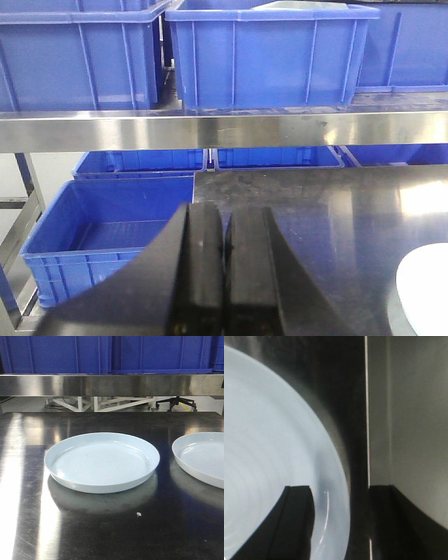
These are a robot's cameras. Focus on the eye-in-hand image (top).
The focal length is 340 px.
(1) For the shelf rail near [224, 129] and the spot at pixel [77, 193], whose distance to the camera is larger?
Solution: the spot at pixel [77, 193]
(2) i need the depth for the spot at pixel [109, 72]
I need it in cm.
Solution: around 57.9cm
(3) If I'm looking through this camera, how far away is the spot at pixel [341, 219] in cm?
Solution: around 48.5cm
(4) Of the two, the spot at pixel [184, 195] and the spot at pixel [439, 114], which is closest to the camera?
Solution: the spot at pixel [439, 114]
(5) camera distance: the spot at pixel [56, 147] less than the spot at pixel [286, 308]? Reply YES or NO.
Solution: NO
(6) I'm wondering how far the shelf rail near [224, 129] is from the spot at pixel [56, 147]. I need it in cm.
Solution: around 28.2cm
